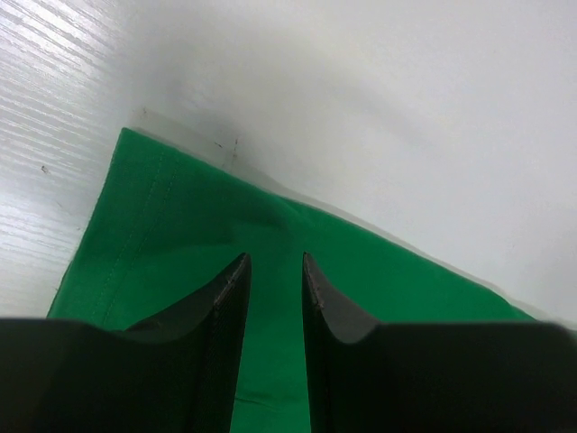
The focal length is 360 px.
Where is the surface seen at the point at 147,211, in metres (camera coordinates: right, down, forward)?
(-0.058, -0.003, 0.145)

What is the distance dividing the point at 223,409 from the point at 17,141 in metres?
0.119

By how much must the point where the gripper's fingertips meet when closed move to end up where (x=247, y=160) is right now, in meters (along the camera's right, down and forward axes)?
(-0.013, -0.044, 0.011)

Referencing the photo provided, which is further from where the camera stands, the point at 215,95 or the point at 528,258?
the point at 528,258

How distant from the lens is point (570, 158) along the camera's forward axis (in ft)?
0.791

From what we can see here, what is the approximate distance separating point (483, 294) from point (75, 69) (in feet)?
0.909

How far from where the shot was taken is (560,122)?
0.225 metres

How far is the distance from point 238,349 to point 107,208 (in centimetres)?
7.7

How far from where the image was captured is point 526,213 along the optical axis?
24.5 centimetres

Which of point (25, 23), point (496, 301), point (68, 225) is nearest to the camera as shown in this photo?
point (25, 23)

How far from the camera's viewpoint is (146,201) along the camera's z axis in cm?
14.4

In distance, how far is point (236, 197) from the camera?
15.8 centimetres

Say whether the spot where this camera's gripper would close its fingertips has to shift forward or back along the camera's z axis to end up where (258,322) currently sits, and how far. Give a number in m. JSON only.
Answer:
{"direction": "forward", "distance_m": 0.040}

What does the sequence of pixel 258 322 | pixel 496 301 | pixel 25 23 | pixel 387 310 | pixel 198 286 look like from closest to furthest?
pixel 25 23 → pixel 198 286 → pixel 258 322 → pixel 387 310 → pixel 496 301

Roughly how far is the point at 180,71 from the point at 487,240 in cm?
21.8

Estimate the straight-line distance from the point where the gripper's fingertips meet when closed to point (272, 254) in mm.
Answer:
29

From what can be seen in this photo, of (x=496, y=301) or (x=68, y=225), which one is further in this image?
(x=496, y=301)

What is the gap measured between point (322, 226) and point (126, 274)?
0.095 m

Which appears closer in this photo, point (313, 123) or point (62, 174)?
point (62, 174)

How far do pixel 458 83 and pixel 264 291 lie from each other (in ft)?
0.493

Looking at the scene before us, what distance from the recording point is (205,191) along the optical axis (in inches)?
5.93

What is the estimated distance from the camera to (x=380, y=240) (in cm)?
20.4

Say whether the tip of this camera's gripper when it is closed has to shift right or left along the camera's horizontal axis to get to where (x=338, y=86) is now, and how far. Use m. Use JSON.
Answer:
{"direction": "right", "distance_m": 0.029}

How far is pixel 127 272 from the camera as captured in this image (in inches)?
5.89

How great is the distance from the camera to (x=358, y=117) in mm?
173

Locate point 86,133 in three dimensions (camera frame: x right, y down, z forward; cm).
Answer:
(-7.7, -3.3, 13.4)

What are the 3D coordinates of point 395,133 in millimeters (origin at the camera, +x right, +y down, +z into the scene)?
(55, -45, 183)
